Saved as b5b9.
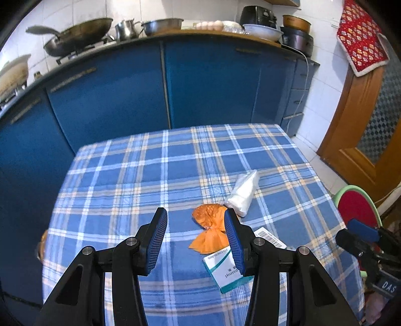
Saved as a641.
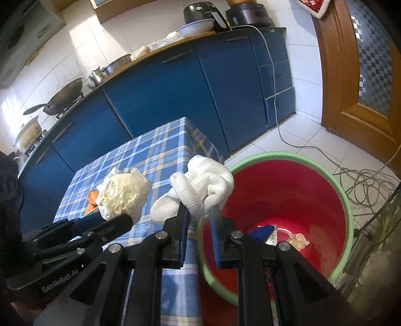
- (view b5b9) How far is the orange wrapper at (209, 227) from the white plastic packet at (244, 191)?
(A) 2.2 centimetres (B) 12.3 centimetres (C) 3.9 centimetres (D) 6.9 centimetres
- (D) 6.9 centimetres
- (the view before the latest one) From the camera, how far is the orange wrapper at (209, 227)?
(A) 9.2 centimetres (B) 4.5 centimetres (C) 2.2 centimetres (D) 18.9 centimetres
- (D) 18.9 centimetres
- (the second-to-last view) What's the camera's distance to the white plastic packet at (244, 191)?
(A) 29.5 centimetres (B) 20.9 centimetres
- (B) 20.9 centimetres
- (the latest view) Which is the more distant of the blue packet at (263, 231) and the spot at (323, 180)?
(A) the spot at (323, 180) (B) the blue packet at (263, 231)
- (B) the blue packet at (263, 231)
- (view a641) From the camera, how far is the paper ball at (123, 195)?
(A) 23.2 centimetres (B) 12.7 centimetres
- (B) 12.7 centimetres
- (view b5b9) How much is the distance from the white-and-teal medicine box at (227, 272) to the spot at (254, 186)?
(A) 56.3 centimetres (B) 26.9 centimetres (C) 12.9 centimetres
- (C) 12.9 centimetres
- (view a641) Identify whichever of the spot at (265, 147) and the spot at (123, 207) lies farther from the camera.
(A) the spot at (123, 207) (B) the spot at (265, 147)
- (B) the spot at (265, 147)
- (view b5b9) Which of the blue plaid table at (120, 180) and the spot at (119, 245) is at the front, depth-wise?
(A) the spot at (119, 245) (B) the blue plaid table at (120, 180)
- (A) the spot at (119, 245)
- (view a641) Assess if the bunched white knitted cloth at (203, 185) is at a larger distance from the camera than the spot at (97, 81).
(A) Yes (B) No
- (B) No
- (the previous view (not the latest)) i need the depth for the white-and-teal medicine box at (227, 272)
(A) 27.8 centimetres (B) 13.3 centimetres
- (B) 13.3 centimetres
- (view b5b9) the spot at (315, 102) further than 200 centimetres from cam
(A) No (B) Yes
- (A) No
